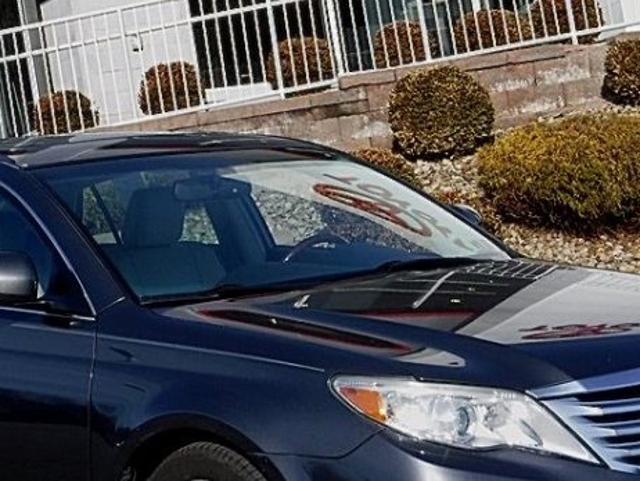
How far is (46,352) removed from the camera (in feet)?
18.3

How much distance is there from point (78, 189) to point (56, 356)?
731 millimetres

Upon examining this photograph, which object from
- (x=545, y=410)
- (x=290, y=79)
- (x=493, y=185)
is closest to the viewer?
(x=545, y=410)

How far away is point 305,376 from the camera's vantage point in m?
4.92

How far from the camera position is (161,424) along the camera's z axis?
5.16 m

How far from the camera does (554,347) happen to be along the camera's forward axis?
16.3 ft

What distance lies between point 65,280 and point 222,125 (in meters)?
10.5

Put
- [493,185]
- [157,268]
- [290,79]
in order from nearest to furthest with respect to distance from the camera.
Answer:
1. [157,268]
2. [493,185]
3. [290,79]

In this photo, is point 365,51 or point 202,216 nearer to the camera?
point 202,216

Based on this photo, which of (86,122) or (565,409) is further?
(86,122)

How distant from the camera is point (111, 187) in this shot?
608 cm

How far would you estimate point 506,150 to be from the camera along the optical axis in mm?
13328

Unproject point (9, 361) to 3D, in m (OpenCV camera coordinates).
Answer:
(-0.96, 0.37, 5.67)

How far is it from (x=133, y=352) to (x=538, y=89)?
1133cm

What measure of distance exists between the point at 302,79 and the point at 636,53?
3174 millimetres

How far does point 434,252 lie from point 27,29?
1215 cm

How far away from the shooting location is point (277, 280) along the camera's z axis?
582 centimetres

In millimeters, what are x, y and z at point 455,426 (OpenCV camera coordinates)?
(347, 477, 4766)

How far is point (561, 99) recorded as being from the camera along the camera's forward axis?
53.4 feet

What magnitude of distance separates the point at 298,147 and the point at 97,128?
36.0ft

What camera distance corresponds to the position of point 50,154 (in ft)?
20.8

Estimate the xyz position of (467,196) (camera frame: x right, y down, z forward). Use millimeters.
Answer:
(1128, -339, 14230)

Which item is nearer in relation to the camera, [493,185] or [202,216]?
[202,216]
